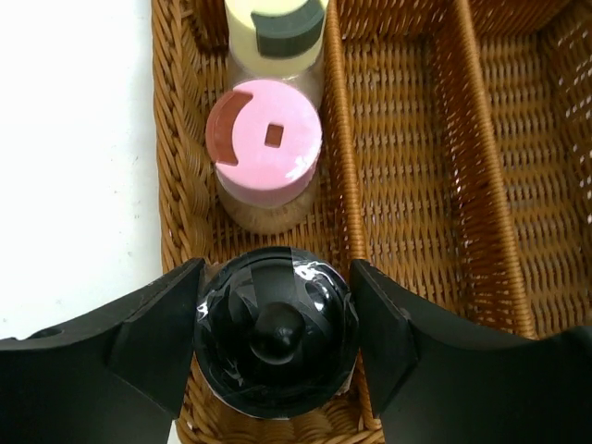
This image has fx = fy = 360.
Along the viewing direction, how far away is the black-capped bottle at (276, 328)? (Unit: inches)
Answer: Close to 4.4 in.
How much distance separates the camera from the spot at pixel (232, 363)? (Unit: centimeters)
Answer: Close to 12.3 cm.
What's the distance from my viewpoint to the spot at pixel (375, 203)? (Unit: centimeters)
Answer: Somewhere near 25.1 cm.
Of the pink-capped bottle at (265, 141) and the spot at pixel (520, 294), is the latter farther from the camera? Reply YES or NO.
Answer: YES
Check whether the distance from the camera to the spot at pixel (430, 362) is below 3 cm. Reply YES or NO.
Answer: NO
